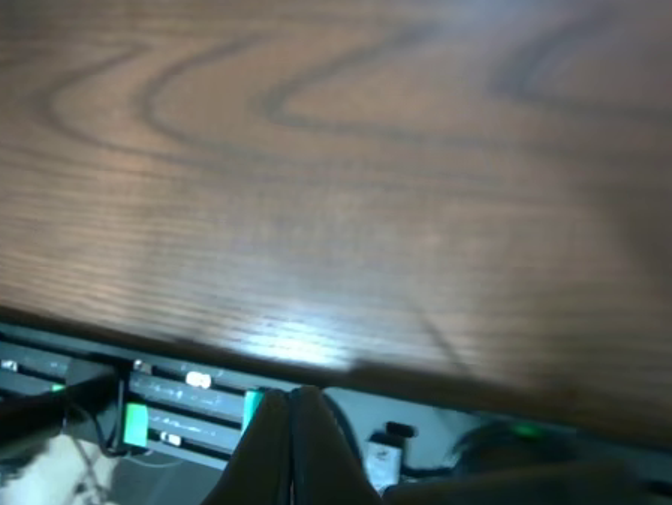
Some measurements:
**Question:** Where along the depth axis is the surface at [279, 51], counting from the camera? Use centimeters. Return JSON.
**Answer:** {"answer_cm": 30.1}

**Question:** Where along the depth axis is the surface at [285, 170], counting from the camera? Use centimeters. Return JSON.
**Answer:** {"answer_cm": 29.8}

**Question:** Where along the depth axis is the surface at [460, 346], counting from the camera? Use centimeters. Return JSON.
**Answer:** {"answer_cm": 26.9}

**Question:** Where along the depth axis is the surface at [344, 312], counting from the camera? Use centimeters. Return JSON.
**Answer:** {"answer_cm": 28.6}

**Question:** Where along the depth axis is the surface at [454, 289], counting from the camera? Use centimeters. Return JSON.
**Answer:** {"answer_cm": 27.1}

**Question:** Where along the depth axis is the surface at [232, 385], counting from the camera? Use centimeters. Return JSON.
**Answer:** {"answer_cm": 28.9}

